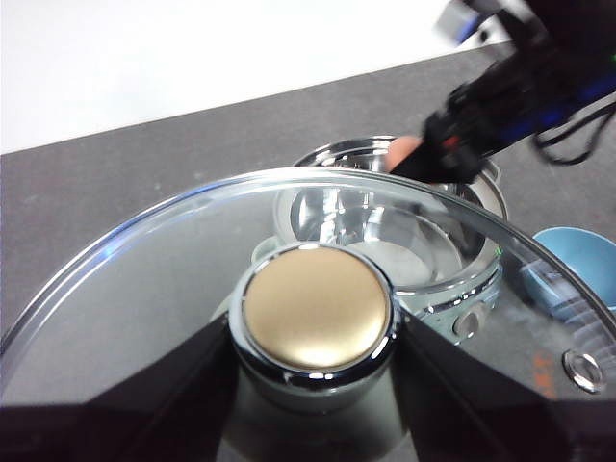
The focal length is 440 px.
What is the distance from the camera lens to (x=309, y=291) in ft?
0.338

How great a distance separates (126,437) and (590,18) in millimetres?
334

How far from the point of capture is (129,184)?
0.710 meters

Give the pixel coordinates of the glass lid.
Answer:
(145, 290)

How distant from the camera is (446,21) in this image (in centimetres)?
32.9

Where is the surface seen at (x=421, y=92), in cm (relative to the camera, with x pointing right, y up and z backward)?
(21.0, 27.7, -87.2)

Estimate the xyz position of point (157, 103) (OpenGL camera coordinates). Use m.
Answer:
(-0.295, 0.240, -0.819)

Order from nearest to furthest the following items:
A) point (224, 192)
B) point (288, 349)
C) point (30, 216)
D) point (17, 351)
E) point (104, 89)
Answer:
1. point (288, 349)
2. point (17, 351)
3. point (224, 192)
4. point (30, 216)
5. point (104, 89)

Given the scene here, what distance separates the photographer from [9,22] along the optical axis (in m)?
0.641

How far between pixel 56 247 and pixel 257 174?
0.534 m

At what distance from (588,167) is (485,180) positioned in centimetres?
32.4

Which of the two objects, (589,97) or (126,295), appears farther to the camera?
(589,97)

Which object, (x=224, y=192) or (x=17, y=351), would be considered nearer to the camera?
(x=17, y=351)

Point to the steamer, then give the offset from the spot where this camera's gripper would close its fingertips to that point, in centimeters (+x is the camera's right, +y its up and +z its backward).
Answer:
(332,150), offset (2.0, 12.2, -38.1)

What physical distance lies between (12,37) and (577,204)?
2.872ft

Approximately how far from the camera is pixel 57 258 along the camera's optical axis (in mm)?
601

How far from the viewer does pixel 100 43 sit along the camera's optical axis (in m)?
0.714

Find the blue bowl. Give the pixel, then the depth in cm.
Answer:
[582,254], 52.2 cm

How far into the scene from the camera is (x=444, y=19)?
1.083ft

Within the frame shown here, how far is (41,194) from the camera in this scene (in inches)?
27.41
